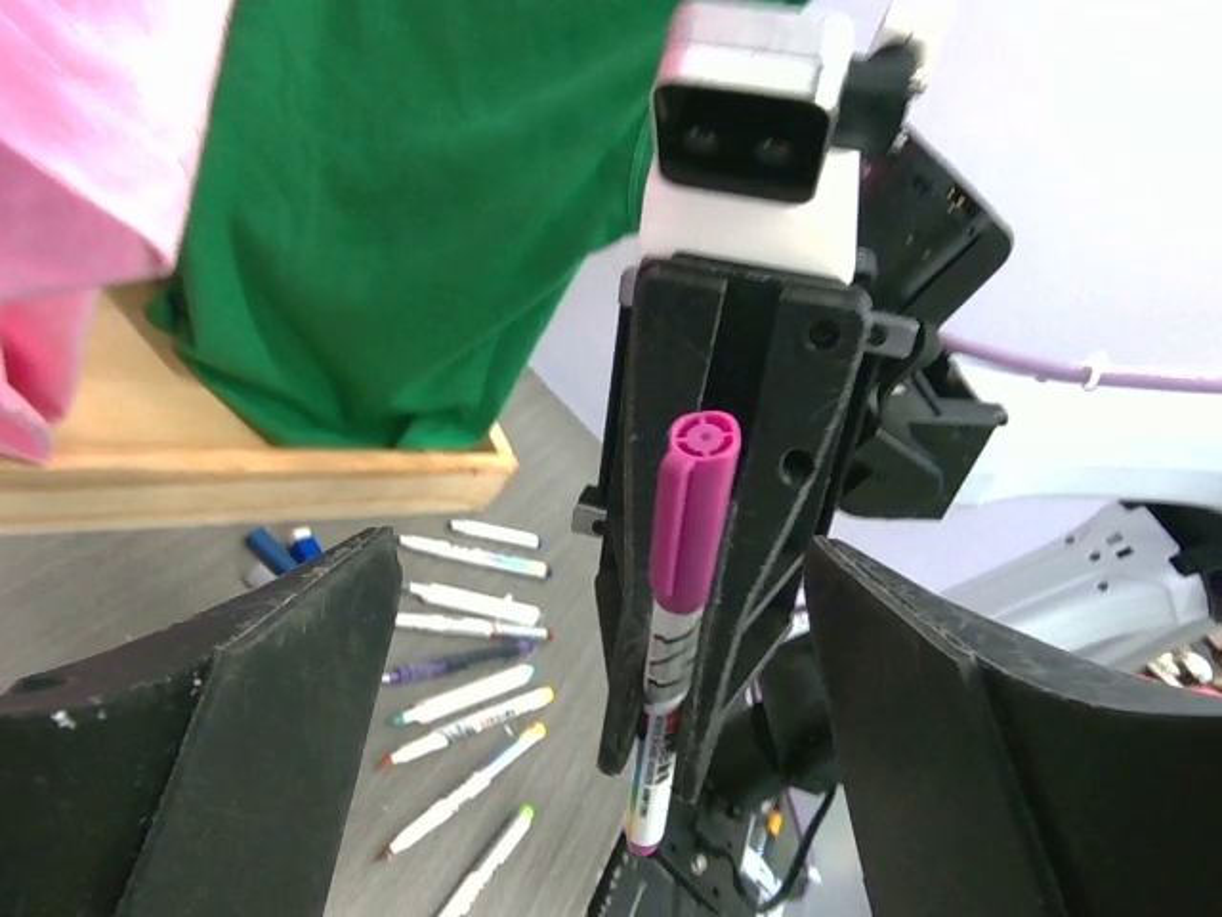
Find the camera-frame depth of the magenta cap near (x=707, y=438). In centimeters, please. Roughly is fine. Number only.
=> 13
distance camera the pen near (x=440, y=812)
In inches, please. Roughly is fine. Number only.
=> 16
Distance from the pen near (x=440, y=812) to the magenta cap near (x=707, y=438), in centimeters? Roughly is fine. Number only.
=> 34
